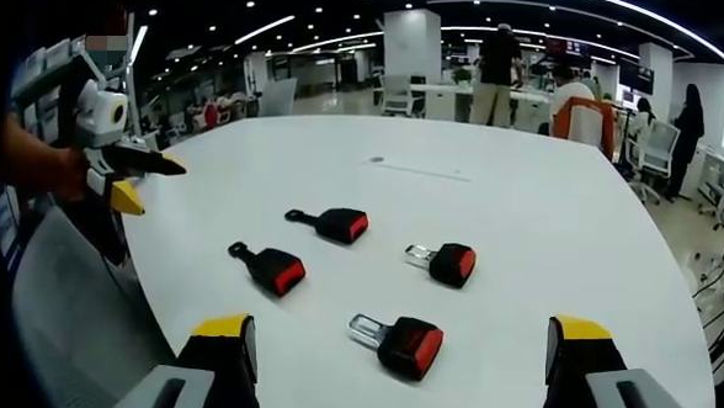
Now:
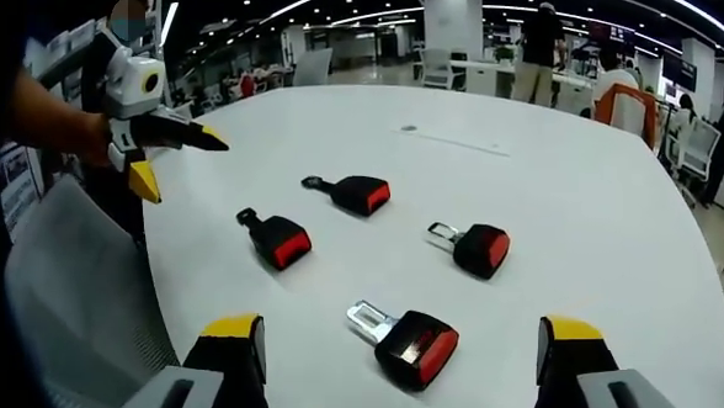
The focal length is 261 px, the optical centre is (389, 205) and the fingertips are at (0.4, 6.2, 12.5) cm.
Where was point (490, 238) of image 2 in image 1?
[459, 254]
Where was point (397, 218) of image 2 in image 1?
[376, 244]
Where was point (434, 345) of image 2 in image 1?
[424, 341]
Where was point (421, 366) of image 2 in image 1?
[417, 360]
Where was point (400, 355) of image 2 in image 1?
[399, 353]
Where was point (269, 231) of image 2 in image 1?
[265, 262]
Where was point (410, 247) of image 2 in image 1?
[390, 267]
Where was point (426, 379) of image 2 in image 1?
[422, 370]
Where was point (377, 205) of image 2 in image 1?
[358, 233]
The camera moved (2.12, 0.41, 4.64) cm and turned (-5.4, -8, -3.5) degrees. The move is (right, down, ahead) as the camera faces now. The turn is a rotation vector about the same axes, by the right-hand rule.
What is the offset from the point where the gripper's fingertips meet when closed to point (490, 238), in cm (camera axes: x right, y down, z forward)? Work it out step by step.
Same point in image 1: (459, 254)
Lens distortion: small
Corrected for the turn = (459, 254) rotated by (5.4, 8, 3.5) degrees = (496, 236)
Parallax in x = 496 - 490 = 6 px, too small to triangulate
Depth ~ 24.5 cm
Right of the camera ~ 10.1 cm
Down from the camera ~ 3.3 cm
From the fingertips = (right, down, depth) - fingertips = (10.1, 3.3, 24.5) - (0.4, 6.2, 12.5) = (9.7, -2.9, 12.0) cm
Between the fingers? no
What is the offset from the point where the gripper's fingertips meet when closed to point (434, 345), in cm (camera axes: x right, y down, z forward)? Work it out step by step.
Same point in image 1: (424, 341)
Lens distortion: large, but it mostly cancels out here
Corrected for the turn = (424, 341) rotated by (5.4, 8, 3.5) degrees = (452, 317)
Parallax in y = 317 - 345 = -28 px
Pixels from centre = 317 - 205 = 112 px
Depth = (focal length * move down - pixels from centre * move ahead) / parallax = (261 * 0.41 - 112 * 4.64) / (-28) = (107.01 - 519.68) / (-28) = -412.67 / (-28) = 14.7 cm
Right of the camera ~ 2.8 cm
Down from the camera ~ 8.9 cm
From the fingertips = (right, down, depth) - fingertips = (2.8, 8.9, 14.7) - (0.4, 6.2, 12.5) = (2.4, 2.7, 2.2) cm
Between the fingers? no
